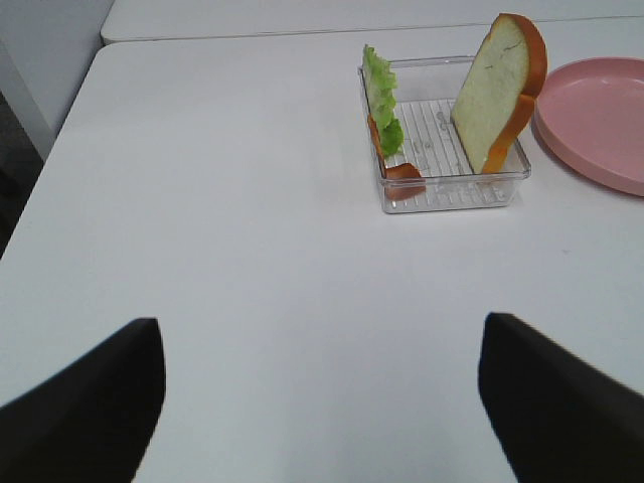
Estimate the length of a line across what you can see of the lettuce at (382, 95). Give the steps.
Real size ~ 10.1 cm
Opposite edges: (376, 53), (391, 154)
Apparent size = sqrt((391 - 376)**2 + (154 - 53)**2) = 102 px
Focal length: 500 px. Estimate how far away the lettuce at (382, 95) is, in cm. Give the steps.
Distance = focal length * real size / apparent size = 500 * 10.1 / 102 = 49.5 cm
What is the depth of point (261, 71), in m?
0.64
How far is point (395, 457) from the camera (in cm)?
33.2
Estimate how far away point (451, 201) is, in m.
0.47
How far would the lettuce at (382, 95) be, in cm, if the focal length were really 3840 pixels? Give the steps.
Distance = focal length * real size / apparent size = 3840 * 10.1 / 102 = 380.2 cm
